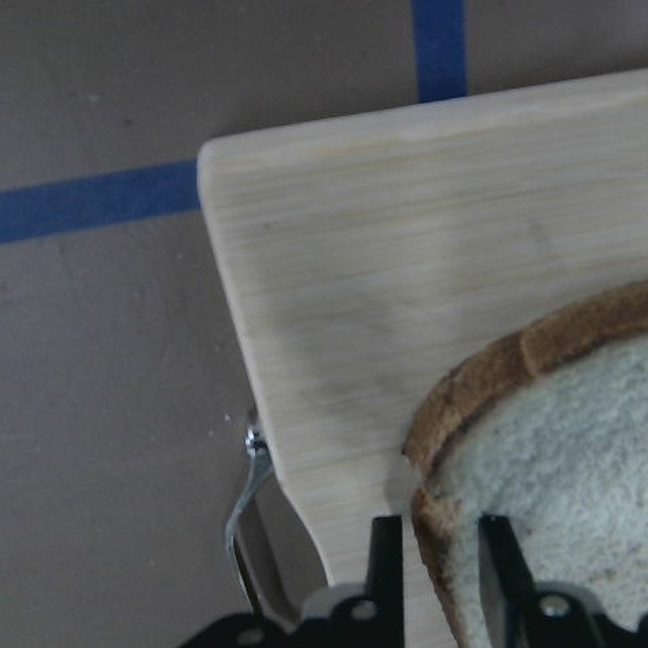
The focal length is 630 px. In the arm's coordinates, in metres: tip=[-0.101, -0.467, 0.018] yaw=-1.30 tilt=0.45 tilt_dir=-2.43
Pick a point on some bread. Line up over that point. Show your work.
Bread: pixel (636, 449)
Spot straight below the gripper: (442, 560)
Error right in the image ≈ 0.045 m
Error up in the image ≈ 0.033 m
Image right, in the arm's axes = (cos(yaw), sin(yaw)) = (cos(-1.30), sin(-1.30)) = (0.267, -0.964)
Image up, in the arm's axes = (-sin(yaw), cos(yaw)) = (0.964, 0.267)
Move = error right · image right + error up · image up = 0.045 · (0.267, -0.964) + 0.033 · (0.964, 0.267) = (0.044, -0.035) m
Goal = tip + move = (-0.101, -0.467) + (0.044, -0.035) = (-0.057, -0.502) m
Distance to move = √(0.044² + (-0.035)²) = 0.056 m
Lined up already (within 0.02 m)? 0.056 ≥ 0.02, so no
